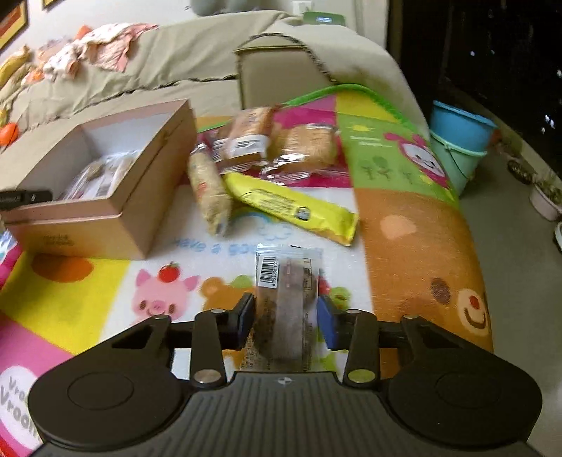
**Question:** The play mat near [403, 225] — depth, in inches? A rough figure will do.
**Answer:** 9in

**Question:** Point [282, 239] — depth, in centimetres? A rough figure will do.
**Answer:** 21cm

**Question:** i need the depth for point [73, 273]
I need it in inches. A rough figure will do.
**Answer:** 7in

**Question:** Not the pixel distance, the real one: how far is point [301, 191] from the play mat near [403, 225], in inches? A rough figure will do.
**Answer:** 4in

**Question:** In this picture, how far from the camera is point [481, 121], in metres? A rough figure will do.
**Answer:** 0.75m

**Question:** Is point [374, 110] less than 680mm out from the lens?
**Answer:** Yes

